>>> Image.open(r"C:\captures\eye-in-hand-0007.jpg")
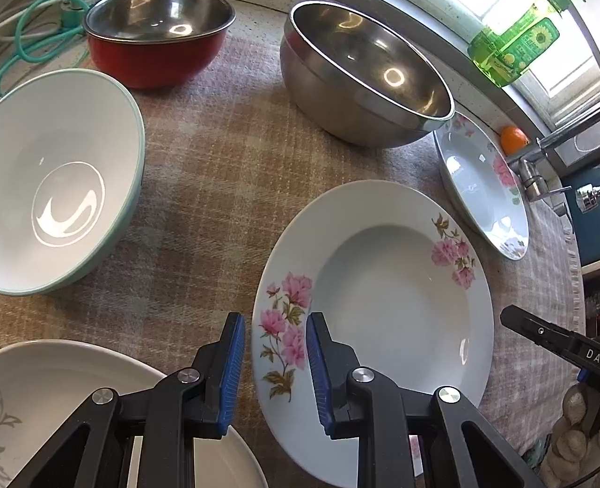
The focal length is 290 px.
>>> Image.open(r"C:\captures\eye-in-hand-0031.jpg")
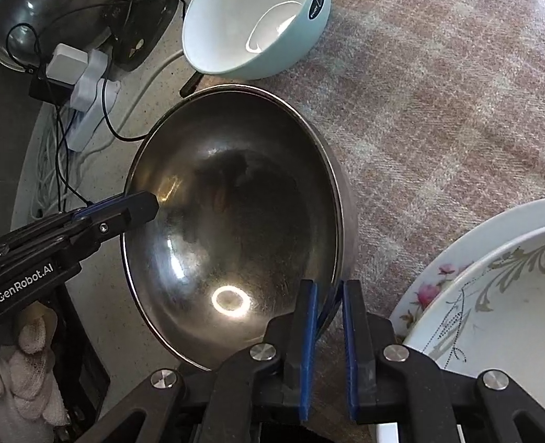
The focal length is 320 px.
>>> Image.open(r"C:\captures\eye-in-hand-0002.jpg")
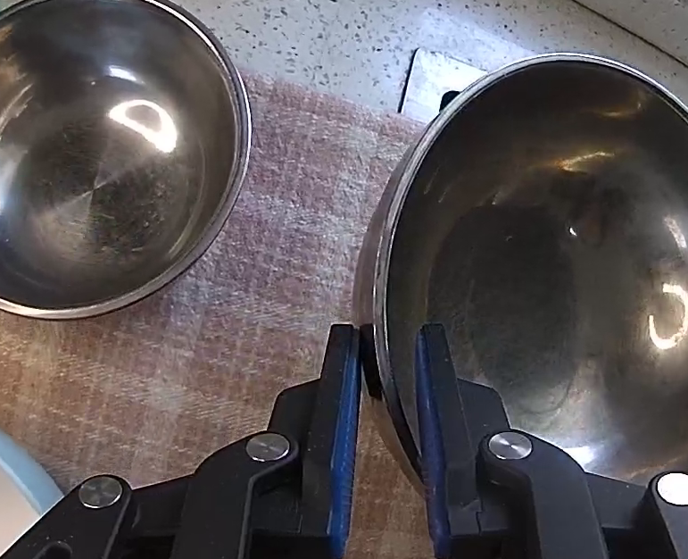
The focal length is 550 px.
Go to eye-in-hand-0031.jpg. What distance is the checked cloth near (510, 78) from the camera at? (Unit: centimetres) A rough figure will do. ~13 centimetres
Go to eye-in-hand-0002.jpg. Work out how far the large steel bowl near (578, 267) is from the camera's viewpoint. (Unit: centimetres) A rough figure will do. ~17 centimetres
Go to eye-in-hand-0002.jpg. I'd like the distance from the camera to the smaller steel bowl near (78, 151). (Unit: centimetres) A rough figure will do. ~18 centimetres
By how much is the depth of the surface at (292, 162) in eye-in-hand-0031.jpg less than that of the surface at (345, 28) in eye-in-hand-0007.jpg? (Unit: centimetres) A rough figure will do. 5 centimetres
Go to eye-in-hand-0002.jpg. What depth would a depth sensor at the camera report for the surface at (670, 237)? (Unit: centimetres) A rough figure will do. ~17 centimetres
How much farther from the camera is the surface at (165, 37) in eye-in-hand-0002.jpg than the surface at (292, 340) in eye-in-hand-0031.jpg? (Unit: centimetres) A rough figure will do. 8 centimetres
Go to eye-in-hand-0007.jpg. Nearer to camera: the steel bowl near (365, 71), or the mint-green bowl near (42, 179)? the mint-green bowl
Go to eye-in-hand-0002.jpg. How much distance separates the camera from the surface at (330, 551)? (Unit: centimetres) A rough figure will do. ~7 centimetres
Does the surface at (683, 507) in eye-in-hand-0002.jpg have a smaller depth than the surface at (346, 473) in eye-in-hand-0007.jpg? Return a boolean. true
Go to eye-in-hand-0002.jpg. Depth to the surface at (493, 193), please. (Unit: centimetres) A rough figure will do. ~16 centimetres
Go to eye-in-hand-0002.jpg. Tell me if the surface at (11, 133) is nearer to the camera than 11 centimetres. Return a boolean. false
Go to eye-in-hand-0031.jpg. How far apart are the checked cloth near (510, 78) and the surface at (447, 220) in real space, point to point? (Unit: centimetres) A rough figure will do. ~9 centimetres
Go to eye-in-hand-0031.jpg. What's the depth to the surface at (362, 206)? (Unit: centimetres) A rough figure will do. ~18 centimetres
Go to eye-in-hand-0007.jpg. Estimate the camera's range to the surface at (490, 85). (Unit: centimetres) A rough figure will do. ~39 centimetres
